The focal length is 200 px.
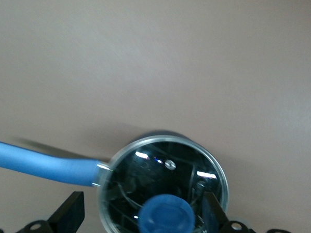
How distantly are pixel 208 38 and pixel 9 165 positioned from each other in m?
0.34

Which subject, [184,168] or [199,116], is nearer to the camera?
[184,168]

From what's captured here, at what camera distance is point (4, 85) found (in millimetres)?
320

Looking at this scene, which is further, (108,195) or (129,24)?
(129,24)

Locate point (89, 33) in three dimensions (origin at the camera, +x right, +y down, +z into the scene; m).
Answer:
(-0.102, -0.130, 0.316)

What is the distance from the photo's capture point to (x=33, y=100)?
0.33 m

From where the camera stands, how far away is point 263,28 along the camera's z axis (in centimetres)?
32.2

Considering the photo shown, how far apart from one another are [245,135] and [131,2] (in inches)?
11.37

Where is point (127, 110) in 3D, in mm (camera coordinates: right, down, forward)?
(-47, -10, 335)

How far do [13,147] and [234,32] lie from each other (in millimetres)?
369

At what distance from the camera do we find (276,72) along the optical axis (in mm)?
336

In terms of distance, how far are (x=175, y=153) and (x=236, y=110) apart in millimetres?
145

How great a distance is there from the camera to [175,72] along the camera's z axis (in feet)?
1.09

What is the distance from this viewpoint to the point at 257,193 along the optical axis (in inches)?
14.31

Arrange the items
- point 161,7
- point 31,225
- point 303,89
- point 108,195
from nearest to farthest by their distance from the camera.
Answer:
point 31,225 < point 108,195 < point 161,7 < point 303,89

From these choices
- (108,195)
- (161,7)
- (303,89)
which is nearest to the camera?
(108,195)

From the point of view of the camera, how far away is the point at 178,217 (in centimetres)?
21.6

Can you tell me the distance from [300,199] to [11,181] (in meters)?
0.52

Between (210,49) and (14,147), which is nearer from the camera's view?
(14,147)

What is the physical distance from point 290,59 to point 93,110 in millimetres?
338

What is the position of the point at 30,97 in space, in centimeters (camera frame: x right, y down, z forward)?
(-20.1, -3.0, 32.4)

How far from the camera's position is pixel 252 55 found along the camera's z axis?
0.33 metres

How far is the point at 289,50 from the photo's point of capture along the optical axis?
32.8 centimetres
